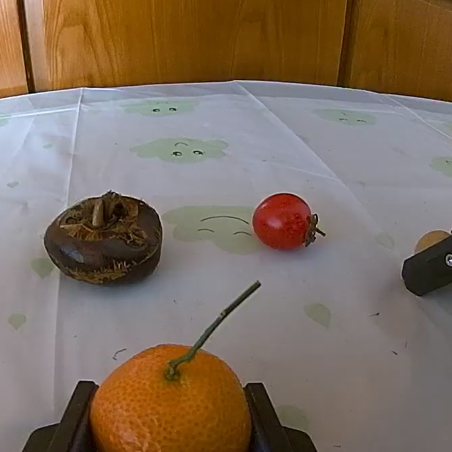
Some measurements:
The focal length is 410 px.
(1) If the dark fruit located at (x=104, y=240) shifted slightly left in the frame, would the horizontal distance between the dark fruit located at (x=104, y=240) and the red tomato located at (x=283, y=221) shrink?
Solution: No.
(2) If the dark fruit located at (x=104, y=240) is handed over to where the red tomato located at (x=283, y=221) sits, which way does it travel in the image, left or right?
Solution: Right.
